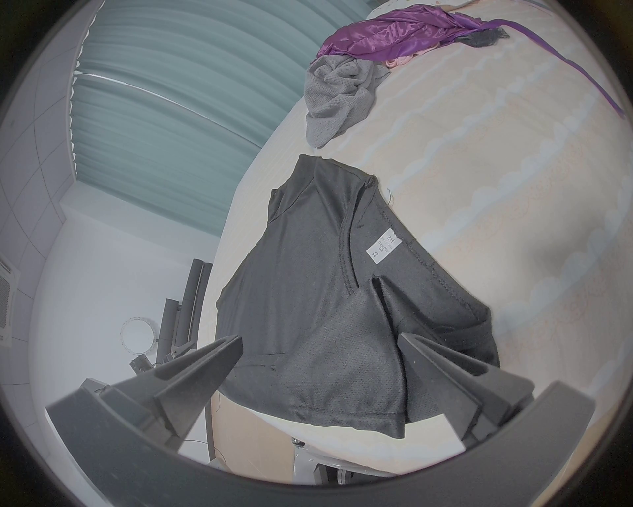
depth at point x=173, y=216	192.5 centimetres.
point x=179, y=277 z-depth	189.2 centimetres.
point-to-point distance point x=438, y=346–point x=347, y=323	8.6 centimetres.
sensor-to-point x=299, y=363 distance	16.1 centimetres.
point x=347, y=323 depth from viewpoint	14.0 centimetres.
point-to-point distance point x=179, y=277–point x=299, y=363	251.0 centimetres.
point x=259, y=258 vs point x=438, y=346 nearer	Point x=438, y=346.
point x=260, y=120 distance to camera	120.4 centimetres.
